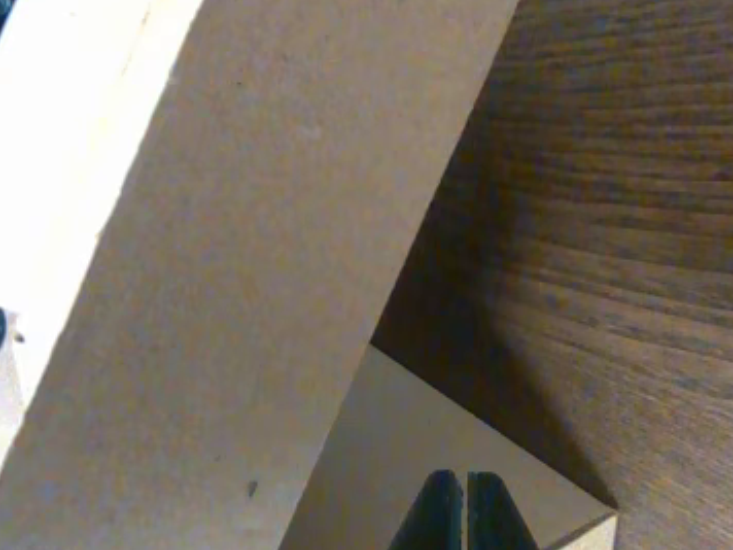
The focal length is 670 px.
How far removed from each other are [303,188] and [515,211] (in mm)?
93

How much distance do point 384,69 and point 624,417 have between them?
0.103 m

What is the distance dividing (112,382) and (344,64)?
0.146 ft

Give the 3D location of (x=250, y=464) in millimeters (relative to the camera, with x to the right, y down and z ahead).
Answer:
(-15, 25, 92)

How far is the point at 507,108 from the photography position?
159 millimetres

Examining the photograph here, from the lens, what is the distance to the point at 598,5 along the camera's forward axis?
13.0 centimetres

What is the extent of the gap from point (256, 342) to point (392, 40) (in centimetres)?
4.1

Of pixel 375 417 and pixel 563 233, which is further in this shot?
pixel 375 417

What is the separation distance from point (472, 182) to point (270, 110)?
0.108m

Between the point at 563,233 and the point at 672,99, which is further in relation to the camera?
the point at 563,233

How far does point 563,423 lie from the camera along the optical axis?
16.3 centimetres

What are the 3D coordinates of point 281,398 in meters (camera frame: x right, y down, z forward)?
(-0.011, 0.016, 0.091)

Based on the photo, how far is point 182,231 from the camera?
0.077 m

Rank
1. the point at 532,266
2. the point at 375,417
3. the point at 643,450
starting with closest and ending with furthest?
1. the point at 643,450
2. the point at 532,266
3. the point at 375,417

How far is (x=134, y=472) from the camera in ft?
0.279

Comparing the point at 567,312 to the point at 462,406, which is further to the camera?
the point at 462,406

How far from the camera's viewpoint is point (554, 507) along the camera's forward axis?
15.5 centimetres

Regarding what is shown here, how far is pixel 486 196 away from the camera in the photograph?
0.173 meters

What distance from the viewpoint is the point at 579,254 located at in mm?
148

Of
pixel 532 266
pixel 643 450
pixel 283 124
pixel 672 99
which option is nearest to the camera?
pixel 283 124

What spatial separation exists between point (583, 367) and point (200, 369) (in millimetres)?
99

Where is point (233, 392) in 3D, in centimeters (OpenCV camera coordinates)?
(-1.6, 1.5, 8.7)

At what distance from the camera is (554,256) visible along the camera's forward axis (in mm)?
154
